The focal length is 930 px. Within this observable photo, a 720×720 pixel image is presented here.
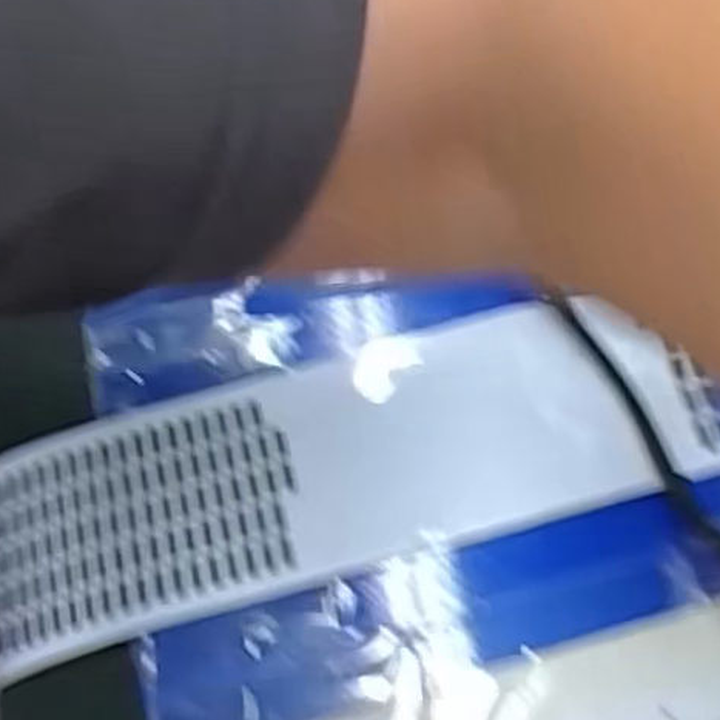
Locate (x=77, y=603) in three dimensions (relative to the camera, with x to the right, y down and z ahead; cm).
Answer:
(-7.9, 6.9, 26.4)

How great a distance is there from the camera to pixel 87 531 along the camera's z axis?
0.27 meters

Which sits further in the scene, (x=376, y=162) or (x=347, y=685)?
(x=347, y=685)

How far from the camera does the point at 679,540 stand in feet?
0.84

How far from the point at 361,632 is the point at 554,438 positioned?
3.05 inches

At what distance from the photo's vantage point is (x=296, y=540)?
0.26m

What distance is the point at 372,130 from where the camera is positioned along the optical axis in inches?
5.69

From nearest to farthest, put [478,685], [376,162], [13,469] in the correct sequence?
1. [376,162]
2. [478,685]
3. [13,469]

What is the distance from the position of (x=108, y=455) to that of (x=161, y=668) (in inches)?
2.58

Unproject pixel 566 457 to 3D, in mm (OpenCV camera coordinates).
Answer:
(59, 28, 267)

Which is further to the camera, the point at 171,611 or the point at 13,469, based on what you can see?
the point at 13,469

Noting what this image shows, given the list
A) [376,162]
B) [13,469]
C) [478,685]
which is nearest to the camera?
[376,162]

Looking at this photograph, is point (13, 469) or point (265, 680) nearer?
point (265, 680)

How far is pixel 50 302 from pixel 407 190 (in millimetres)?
69

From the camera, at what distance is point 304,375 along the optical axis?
0.29m

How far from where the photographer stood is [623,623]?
25.1 centimetres

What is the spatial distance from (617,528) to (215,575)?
11.3cm

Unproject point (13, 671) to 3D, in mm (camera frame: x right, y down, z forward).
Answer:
(-98, 88, 264)

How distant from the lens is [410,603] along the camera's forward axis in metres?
0.26

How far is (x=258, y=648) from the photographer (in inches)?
10.00

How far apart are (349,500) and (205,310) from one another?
0.258 feet

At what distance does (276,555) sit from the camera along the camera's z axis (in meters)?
0.26

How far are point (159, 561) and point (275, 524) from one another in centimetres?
3.4
